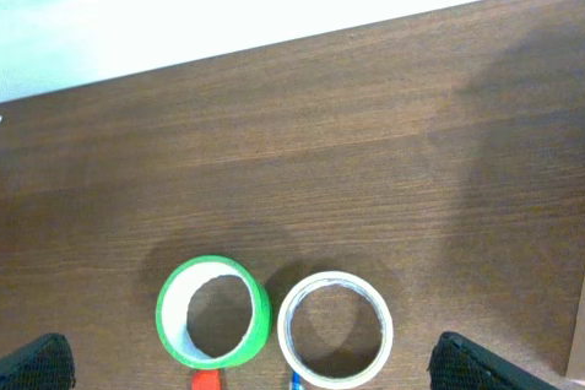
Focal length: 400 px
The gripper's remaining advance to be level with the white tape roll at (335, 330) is 7.6 in.
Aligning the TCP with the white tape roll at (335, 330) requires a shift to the right.
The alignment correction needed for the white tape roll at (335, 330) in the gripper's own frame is 2.7 in right and 6.7 in down.
